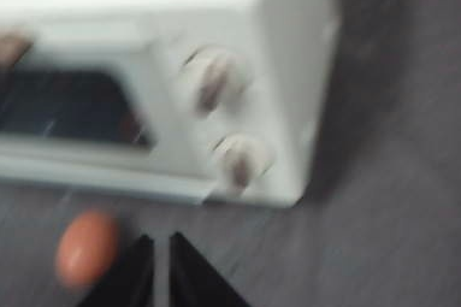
- Measure how far the oven is from the gripper's fingertips. Answer in centimetres. Answer in a sentence.
- I'd put it at 21.4 cm.
- Measure how far the egg is from the gripper's fingertips. Answer in centimetres. Answer in a sentence.
- I'd put it at 28.4 cm.
